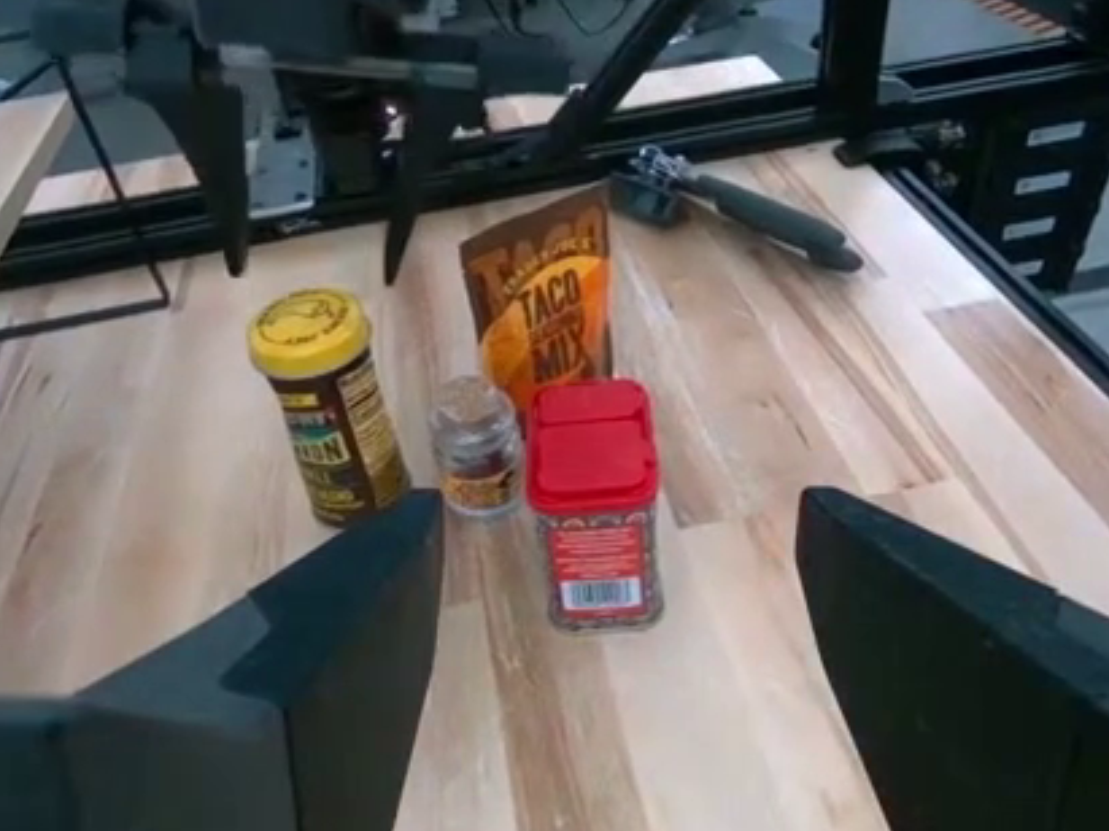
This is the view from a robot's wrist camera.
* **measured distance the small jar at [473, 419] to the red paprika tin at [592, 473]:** 0.082 metres
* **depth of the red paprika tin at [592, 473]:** 0.314 metres
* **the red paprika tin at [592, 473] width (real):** 0.043 metres
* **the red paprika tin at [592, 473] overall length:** 0.100 metres
